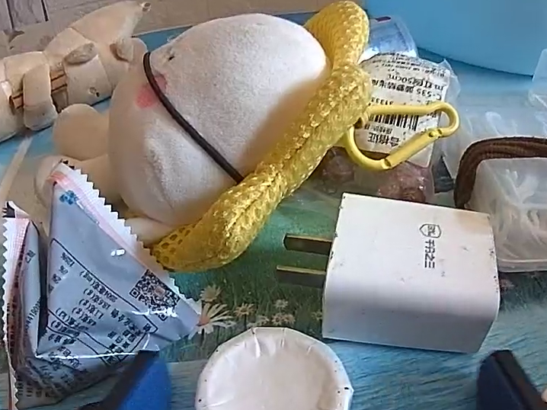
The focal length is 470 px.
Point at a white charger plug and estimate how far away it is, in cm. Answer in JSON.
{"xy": [414, 271], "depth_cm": 11.5}
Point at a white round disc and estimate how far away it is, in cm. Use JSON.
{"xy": [274, 397], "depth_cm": 10.8}
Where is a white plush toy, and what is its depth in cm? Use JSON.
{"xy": [212, 113], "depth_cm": 12.1}
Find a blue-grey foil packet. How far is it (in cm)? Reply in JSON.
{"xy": [90, 289], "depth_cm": 11.3}
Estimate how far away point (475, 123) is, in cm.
17.0
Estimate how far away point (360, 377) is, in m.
0.122
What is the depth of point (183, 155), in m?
0.122
